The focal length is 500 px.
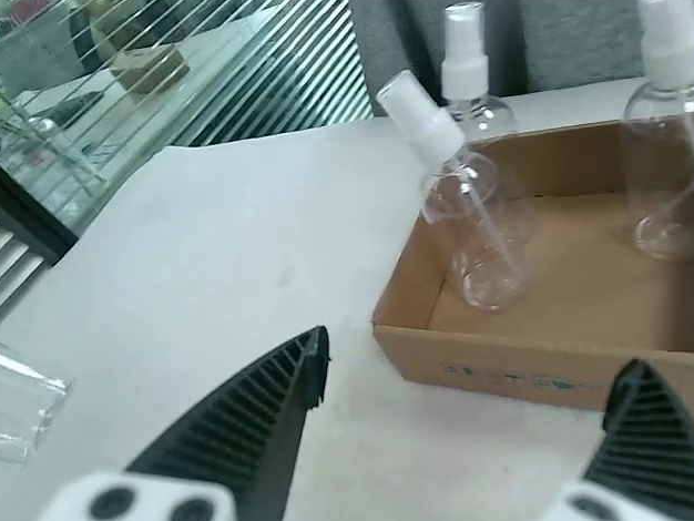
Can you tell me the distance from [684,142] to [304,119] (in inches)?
33.56

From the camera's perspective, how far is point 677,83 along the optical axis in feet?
0.66

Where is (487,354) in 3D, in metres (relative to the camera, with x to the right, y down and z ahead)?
(0.066, 0.044, 0.235)

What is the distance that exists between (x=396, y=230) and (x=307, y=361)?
275mm

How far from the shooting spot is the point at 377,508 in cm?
25.0

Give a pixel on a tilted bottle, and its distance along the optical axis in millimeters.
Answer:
(473,222), 250 millimeters

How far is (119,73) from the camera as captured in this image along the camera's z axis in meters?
0.74

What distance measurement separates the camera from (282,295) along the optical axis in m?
0.39

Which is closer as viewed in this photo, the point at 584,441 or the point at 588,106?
the point at 584,441

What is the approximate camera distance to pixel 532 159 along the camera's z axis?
0.31 m

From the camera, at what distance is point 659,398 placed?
0.310 feet

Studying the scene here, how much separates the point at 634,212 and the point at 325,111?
2.775 ft

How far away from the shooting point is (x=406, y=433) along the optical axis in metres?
0.27

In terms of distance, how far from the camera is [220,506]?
7.1 centimetres

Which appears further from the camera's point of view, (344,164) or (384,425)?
(344,164)

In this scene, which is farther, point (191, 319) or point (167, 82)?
point (167, 82)

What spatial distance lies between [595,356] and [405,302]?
108mm

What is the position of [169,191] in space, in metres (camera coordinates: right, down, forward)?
(-0.215, -0.084, 0.612)
